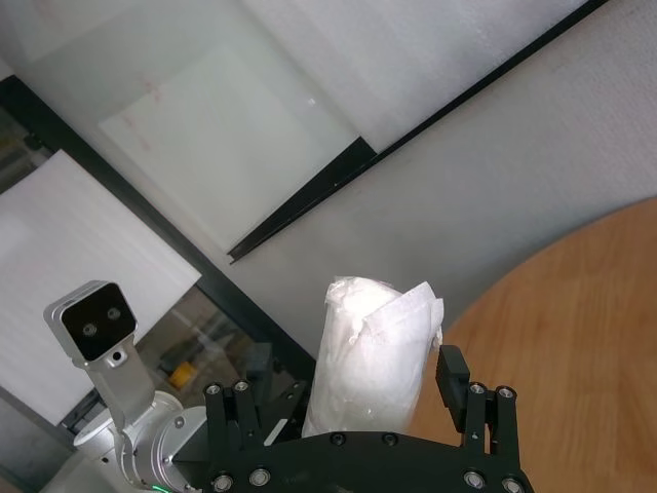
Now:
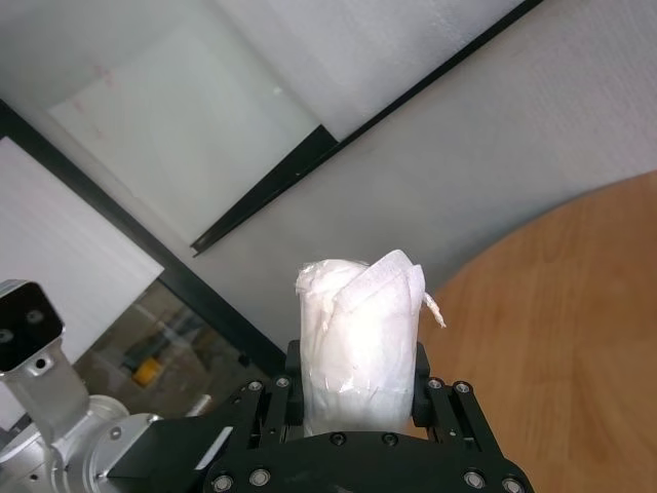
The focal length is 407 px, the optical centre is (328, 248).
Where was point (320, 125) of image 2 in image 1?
[360, 137]
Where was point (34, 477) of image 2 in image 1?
[105, 460]
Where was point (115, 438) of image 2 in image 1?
[179, 426]
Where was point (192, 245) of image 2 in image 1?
[229, 253]
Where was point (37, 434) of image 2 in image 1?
[109, 421]
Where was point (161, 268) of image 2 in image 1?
[199, 275]
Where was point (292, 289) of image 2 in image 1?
[323, 299]
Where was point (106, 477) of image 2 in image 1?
[171, 461]
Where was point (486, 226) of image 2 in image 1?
[525, 237]
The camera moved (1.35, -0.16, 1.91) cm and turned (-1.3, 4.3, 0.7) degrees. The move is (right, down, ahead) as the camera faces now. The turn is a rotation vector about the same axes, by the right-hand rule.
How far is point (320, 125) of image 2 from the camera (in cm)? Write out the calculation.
Match in image 1: (360, 137)
Lens distortion: small
Corrected for the turn = (360, 137) rotated by (1.3, -4.3, -0.7) degrees = (328, 127)
Parallax in x = 328 - 320 = 8 px, too small to triangulate
Depth by eye ≈ 73.1 cm
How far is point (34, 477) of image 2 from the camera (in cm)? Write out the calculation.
Match in image 1: (105, 460)
Lens distortion: small
Corrected for the turn = (105, 460) rotated by (1.3, -4.3, -0.7) degrees = (69, 461)
Parallax in x = 69 - 34 = 35 px
Pixels from centre = 69 - 328 = -259 px
Depth = (focal length · move right - pixels from centre · move ahead) / parallax = (407 · 1.35 - (-259) · 1.91) / 35 = (549.45 - (-494.69)) / 35 = 1044.14 / 35 = 29.8 cm
